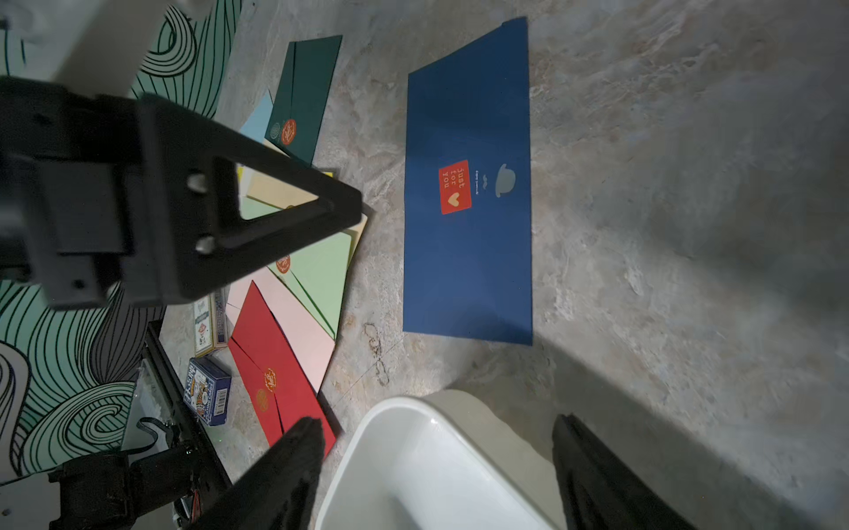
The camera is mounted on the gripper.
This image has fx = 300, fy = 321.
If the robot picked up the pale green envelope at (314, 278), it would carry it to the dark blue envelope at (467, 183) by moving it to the right in the frame.
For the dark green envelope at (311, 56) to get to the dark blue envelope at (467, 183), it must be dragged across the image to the right.
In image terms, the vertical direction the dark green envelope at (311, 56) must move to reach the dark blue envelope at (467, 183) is down.
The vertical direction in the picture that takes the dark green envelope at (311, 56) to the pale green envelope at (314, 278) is down.
